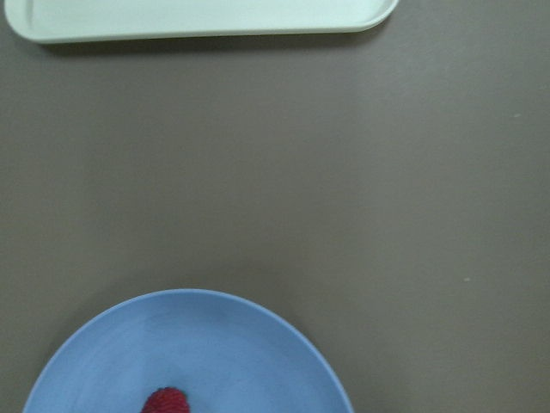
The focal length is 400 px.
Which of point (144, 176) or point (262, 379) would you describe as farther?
point (144, 176)

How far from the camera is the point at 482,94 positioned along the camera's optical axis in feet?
0.984

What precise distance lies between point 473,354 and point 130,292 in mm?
252

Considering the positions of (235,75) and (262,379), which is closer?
(262,379)

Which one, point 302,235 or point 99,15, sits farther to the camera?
point 99,15

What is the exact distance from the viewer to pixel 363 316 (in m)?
0.285

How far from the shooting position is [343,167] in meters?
0.300

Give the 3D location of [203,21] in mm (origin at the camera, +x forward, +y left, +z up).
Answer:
(320, 59, 148)

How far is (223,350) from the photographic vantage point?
0.282m

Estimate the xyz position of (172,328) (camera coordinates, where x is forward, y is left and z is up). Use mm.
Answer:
(283, 74, -88)

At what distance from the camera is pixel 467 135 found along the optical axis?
0.297 meters

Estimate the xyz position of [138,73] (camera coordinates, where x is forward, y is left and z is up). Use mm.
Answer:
(320, 111, 106)

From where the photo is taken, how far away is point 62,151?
31.6 centimetres

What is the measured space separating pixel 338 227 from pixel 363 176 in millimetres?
43

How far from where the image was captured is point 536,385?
272 millimetres

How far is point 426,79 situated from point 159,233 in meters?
0.236

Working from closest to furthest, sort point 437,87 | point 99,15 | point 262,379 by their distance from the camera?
point 262,379, point 437,87, point 99,15

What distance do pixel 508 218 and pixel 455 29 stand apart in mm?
150

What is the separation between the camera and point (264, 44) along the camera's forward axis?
31.6 centimetres

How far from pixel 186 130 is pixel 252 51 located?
0.082 meters

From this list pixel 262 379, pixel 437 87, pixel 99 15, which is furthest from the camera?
pixel 99 15

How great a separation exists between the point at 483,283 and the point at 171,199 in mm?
237

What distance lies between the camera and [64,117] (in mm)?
320
